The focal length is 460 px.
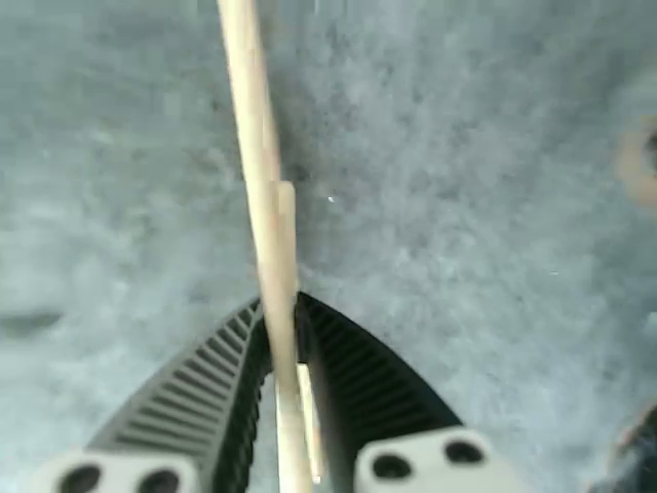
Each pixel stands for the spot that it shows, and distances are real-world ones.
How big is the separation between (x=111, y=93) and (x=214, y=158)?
1.17 inches

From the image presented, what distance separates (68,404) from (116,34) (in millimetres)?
127

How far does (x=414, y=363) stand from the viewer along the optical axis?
0.15 m

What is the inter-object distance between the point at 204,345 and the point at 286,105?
6.2cm

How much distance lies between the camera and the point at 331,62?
113mm

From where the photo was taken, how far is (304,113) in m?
0.12

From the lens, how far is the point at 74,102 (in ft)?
0.40

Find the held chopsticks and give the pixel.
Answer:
(257, 185)

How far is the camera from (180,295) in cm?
14.4

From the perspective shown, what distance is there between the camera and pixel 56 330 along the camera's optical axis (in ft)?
0.50

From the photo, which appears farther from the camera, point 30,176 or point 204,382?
point 30,176

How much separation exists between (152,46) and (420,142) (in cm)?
7.0

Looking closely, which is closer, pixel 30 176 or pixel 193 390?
pixel 193 390

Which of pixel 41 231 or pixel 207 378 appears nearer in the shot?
pixel 207 378

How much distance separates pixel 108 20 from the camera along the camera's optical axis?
111 millimetres

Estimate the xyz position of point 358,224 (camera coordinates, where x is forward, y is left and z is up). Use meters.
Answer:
(0.131, -0.009, 0.007)

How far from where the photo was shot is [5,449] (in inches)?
7.06

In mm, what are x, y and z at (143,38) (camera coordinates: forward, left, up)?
(113, 45, 51)
